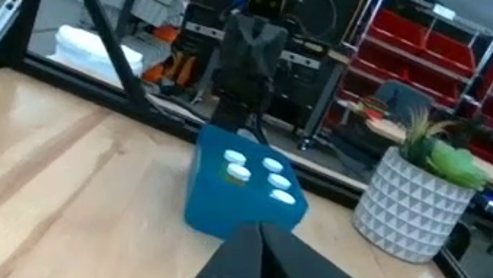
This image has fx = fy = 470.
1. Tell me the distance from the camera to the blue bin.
Approximately 19.1 in.
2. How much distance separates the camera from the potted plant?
Approximately 24.3 in.
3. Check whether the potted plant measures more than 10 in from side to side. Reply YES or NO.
NO.
